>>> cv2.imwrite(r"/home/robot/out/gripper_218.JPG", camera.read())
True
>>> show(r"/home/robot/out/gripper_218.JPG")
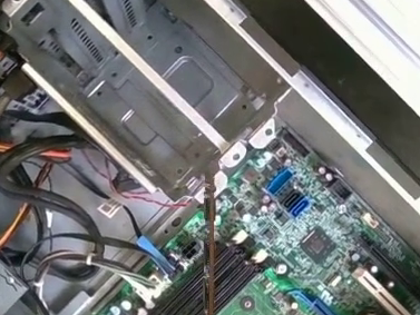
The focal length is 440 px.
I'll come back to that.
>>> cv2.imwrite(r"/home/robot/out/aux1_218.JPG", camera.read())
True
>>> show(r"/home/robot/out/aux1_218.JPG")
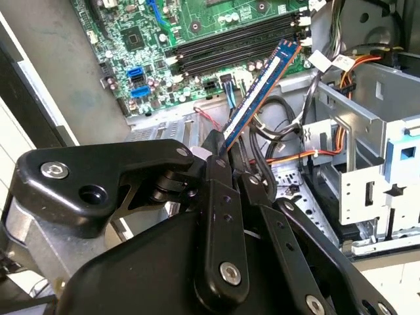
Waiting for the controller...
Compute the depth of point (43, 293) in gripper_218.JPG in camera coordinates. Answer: Approximately 34.5 cm
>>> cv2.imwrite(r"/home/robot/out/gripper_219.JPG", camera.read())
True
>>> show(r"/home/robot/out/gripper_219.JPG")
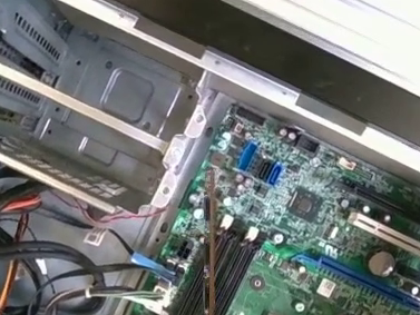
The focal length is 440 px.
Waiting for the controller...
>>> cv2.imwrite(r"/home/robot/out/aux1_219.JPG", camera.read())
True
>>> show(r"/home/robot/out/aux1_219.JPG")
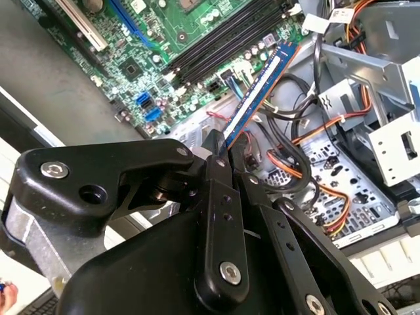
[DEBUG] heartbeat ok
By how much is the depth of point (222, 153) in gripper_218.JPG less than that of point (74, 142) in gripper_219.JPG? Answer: 14.7 cm
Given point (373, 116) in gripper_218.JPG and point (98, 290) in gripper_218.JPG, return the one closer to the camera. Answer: Point (373, 116) in gripper_218.JPG
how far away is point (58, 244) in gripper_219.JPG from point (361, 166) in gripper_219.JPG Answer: Approximately 23.6 cm
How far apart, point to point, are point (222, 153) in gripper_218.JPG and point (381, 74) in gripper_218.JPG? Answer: Approximately 21.9 cm
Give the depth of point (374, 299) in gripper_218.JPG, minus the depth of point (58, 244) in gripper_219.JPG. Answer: 4.7 cm
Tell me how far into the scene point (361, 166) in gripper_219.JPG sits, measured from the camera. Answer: Approximately 35.0 cm
